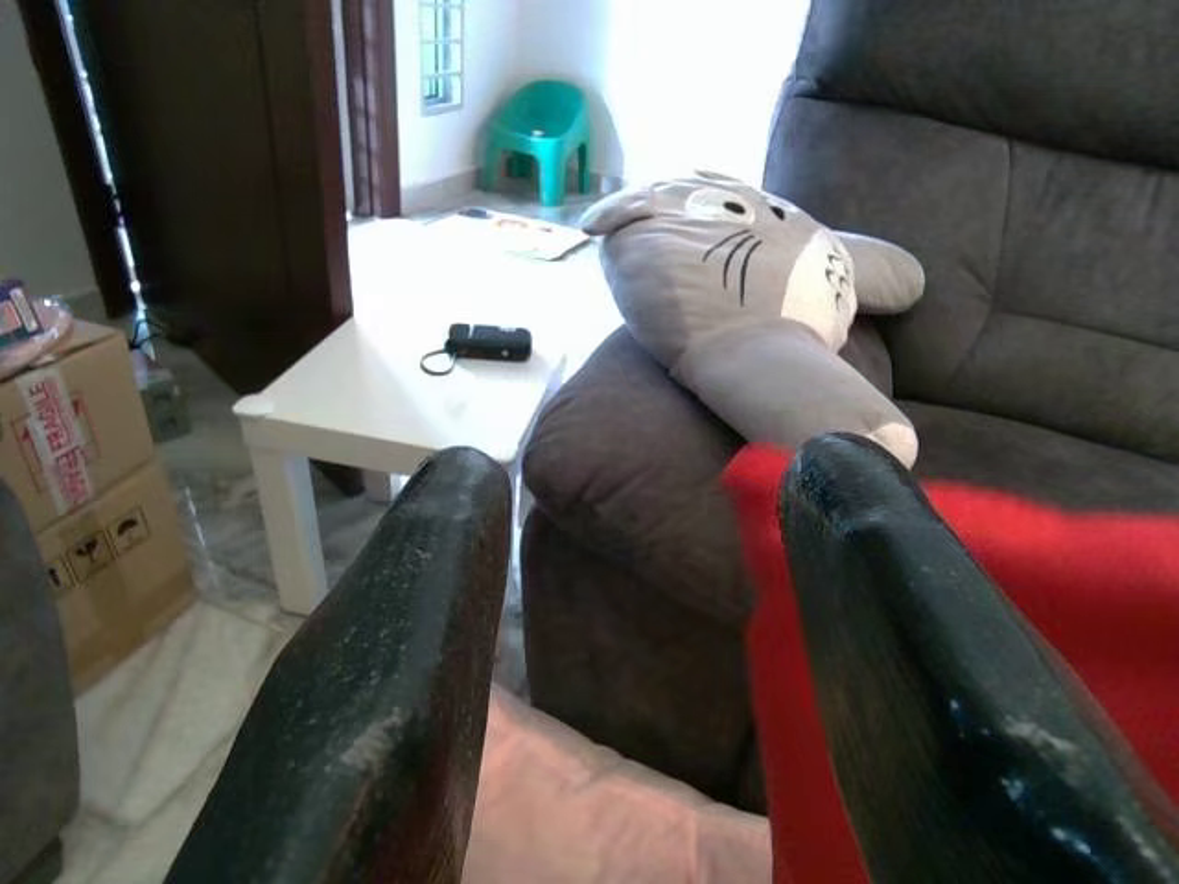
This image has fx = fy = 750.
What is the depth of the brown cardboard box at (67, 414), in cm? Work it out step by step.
True size ≈ 16.3 cm
Endpoints: (39, 369), (111, 484)
Apparent size = √((111 - 39)² + (484 - 369)²) = 136 px
Distance from the camera = focal length · true size / apparent size = 750 · 16.3 / 136 = 89.9 cm
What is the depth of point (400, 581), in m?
0.07
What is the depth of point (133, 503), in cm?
94.1
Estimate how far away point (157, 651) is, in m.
1.01
